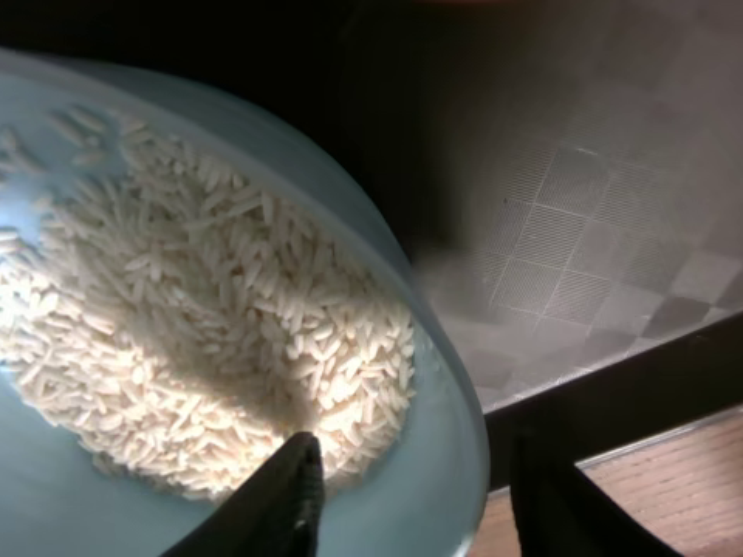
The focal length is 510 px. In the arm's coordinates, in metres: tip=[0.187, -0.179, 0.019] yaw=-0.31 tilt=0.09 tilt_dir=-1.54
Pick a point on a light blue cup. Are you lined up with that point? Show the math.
Light blue cup: pixel (17, 500)
Where the gripper would land: (410, 422)
Offset right in the picture ≈ -0.086 m
Offset up in the picture ≈ -0.021 m
Picture right, in the arm's axes = (cos(yaw), sin(yaw)) = (cos(-0.31), sin(-0.31)) = (0.952, -0.305)
Picture up, in the arm's axes = (-sin(yaw), cos(yaw)) = (0.305, 0.952)
Move = offset right × picture right + offset up × picture up = -0.086 × (0.952, -0.305) + (-0.021) × (0.305, 0.952) = (-0.088, 0.006) m
Goal = tip + move = (0.187, -0.179) + (-0.088, 0.006) = (0.099, -0.173) m
Distance to move = √((-0.088)² + 0.006²) = 0.088 m
Lined up (within 0.02 m)? 0.088 ≥ 0.02, so no
